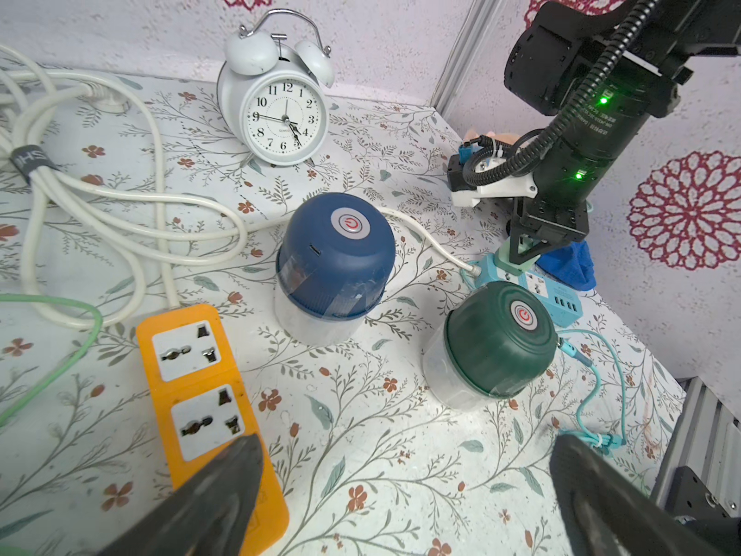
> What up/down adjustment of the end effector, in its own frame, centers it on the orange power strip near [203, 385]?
down 0.066 metres
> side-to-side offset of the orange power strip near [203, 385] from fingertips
left 0.139 metres
